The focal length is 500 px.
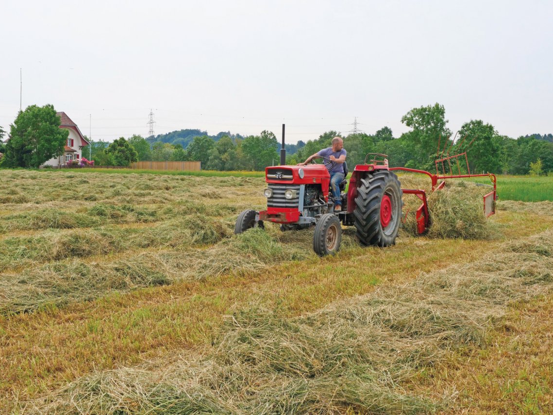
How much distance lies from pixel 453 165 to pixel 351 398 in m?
9.51

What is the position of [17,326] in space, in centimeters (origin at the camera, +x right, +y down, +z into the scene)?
(-238, 109, 452)

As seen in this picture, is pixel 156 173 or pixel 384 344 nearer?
pixel 384 344

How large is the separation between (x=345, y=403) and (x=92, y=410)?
152 centimetres

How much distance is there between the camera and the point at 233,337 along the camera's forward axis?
3841mm

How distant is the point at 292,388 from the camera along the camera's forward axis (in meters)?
3.14

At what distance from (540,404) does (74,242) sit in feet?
21.6

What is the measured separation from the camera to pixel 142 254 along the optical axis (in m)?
6.95

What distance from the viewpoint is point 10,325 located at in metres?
4.52

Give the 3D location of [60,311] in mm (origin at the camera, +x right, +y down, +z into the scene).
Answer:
(-2148, 1035, 4911)

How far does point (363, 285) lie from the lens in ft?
19.5

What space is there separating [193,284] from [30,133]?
1933 inches

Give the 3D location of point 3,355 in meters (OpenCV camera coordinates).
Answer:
(-2.14, 1.16, 3.86)

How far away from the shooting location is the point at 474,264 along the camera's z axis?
274 inches

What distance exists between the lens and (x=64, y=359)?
148 inches

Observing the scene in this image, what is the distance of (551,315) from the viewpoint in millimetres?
4970

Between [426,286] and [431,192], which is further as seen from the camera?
[431,192]

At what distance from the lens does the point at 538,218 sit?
1329 cm

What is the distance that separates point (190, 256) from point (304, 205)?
2.10 metres

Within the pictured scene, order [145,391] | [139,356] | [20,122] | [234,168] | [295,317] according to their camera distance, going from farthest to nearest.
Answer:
[234,168], [20,122], [295,317], [139,356], [145,391]

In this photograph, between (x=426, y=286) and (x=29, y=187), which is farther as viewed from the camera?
(x=29, y=187)

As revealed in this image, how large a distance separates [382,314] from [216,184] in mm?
20361

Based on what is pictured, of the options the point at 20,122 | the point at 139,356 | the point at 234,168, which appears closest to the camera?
the point at 139,356
